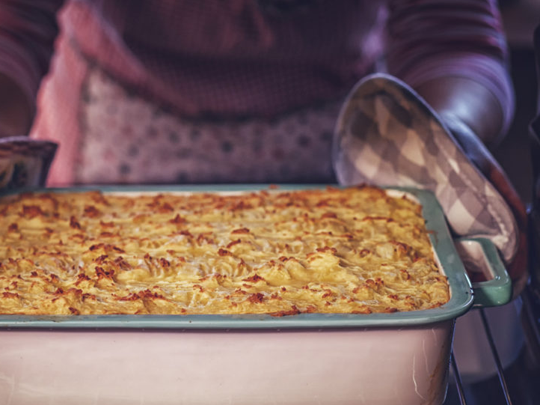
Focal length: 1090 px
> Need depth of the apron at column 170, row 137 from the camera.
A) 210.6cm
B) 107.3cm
B
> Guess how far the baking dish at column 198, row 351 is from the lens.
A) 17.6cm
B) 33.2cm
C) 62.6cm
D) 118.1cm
C
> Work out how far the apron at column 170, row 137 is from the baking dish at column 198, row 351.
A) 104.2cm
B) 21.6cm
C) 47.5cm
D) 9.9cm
C
